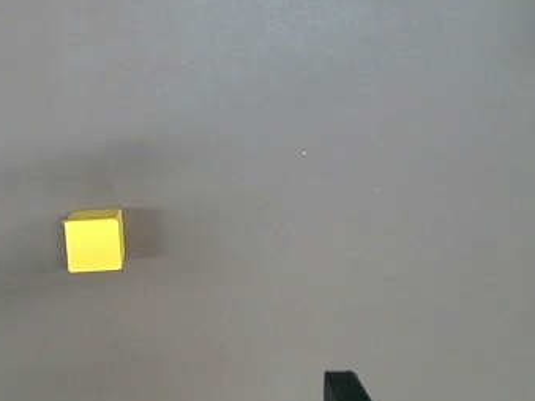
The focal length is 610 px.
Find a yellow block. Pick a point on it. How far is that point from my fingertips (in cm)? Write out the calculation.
Where the fingertips would meet: at (145, 384), depth ≈ 16.4 cm
Yellow block: at (95, 234), depth ≈ 56.4 cm
Ahead = object depth - fingertip depth = 56.4 - 16.4 = 40.0 cm
Right of the fingertips ≈ -7.2 cm
Down from the fingertips ≈ 0.7 cm
Straight-line distance = √(ahead² + right² + down²) = √(40.0² + (-7.2)² + 0.7²) = 40.6 cm
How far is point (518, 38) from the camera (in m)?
0.570
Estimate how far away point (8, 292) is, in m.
0.620
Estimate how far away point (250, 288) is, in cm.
61.4
